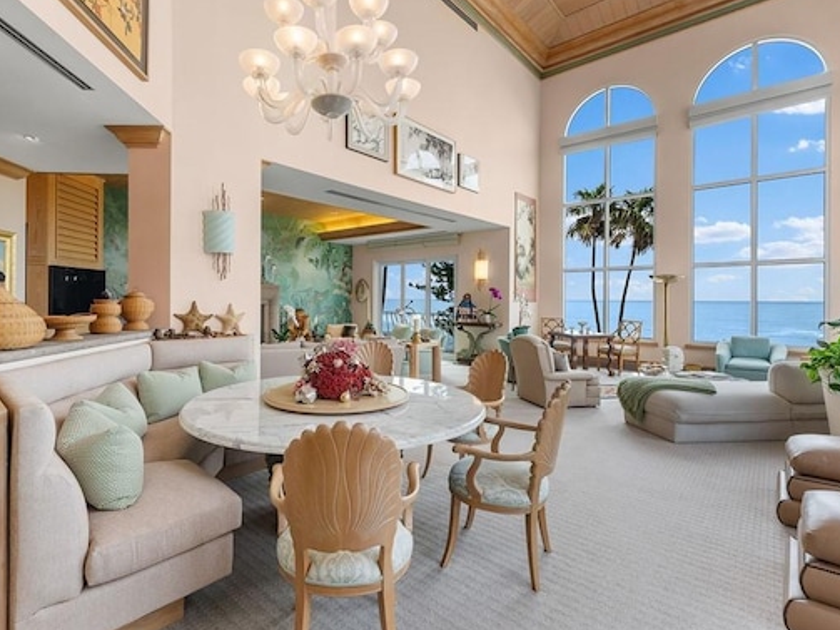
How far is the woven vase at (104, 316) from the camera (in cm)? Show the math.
Edge pixels: (106, 298), (106, 334)
Actual size: about 25.0 cm
Apparent size = 334 - 298 = 36 px
Focal length: about 450 px
Depth = focal length * actual size / apparent size = 450 * 25.0 / 36 = 312.5 cm
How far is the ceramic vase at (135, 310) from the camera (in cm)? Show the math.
Edge pixels: (137, 290), (137, 330)
Actual size: about 30.4 cm
Apparent size = 330 - 290 = 40 px
Depth = focal length * actual size / apparent size = 450 * 30.4 / 40 = 342.0 cm
